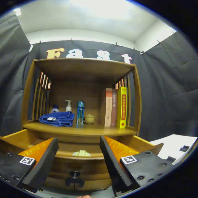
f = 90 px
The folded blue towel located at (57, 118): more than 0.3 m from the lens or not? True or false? true
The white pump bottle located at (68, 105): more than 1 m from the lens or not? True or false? false
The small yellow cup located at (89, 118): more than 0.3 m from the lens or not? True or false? true
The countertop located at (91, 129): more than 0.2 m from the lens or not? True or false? true
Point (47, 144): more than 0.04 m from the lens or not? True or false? true
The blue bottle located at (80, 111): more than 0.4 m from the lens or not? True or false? true
